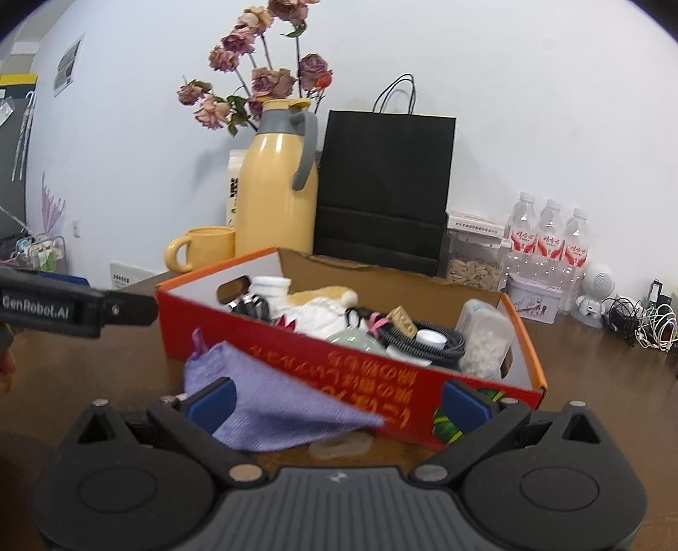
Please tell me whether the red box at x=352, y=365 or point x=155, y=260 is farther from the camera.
point x=155, y=260
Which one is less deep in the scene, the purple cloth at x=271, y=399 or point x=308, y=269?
purple cloth at x=271, y=399
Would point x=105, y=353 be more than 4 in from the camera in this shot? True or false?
True
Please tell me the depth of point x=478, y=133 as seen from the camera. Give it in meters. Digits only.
0.541
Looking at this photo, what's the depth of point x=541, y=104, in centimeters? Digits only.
46.3
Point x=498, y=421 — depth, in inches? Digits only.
3.0
